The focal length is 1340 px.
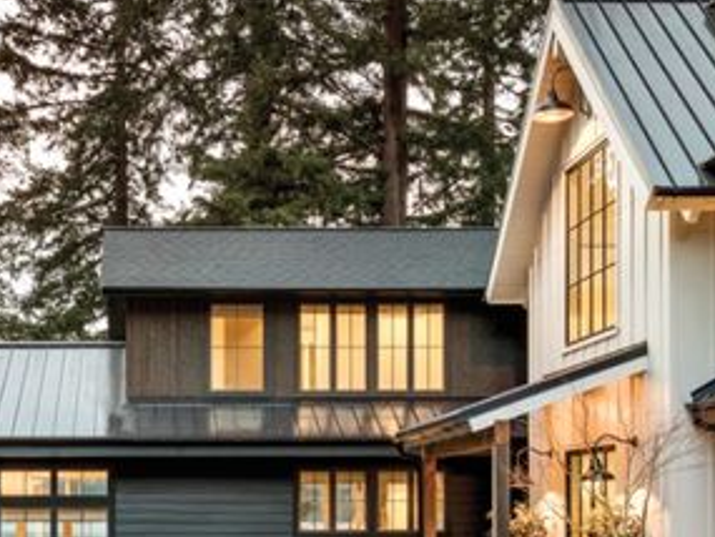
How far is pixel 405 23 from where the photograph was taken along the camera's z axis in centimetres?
2423

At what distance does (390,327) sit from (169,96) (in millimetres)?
10534

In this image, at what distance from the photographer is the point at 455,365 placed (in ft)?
61.2

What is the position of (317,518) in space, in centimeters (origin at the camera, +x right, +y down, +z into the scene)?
(-54, 326, 1751)

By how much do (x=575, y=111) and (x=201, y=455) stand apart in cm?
616

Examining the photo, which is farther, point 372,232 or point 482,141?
point 482,141

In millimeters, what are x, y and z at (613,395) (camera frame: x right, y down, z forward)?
(2542, 1275, 13887)

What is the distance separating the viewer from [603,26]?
14874mm

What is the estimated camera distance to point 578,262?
15.4 meters

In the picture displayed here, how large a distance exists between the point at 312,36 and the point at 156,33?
4.77 meters

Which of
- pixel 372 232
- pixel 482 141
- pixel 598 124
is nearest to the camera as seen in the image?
pixel 598 124

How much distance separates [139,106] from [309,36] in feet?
14.9

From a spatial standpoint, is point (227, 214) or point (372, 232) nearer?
point (372, 232)

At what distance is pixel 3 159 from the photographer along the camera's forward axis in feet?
94.2

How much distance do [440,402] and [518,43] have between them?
27.3 feet

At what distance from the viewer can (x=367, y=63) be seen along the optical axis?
79.5ft

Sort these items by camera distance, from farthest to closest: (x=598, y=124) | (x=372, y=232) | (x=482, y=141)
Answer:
(x=482, y=141), (x=372, y=232), (x=598, y=124)

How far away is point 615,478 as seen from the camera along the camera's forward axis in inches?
535

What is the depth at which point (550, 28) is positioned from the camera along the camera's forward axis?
1511 cm

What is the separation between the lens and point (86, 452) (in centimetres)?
1654

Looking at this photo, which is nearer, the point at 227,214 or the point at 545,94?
the point at 545,94

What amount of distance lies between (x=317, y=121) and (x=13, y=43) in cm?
792

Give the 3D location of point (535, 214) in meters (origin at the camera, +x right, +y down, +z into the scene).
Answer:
(2.19, -0.67, 17.06)
